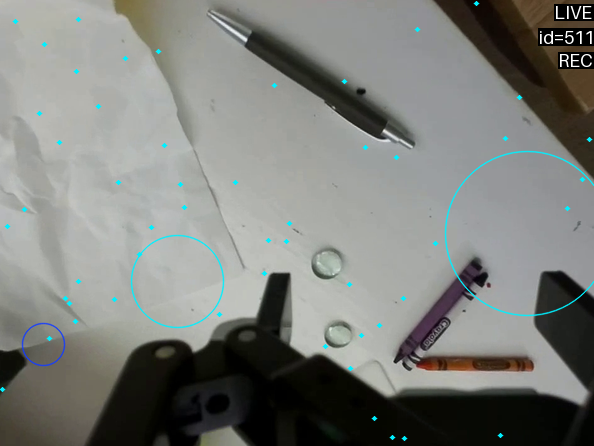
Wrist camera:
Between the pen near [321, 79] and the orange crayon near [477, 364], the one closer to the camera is the pen.
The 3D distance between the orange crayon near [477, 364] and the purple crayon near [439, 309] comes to 2 in.
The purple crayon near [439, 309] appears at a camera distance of 12 in.
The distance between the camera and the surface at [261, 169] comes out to 11 in.
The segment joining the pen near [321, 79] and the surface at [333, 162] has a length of 2 in.
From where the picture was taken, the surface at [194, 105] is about 11 in away.
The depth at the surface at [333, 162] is 11 in.
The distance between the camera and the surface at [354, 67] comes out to 11 in.
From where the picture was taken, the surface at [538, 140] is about 11 in away.
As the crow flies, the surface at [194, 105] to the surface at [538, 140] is 8 in.
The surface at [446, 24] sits 10 in from the camera.
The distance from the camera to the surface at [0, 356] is 12 in.
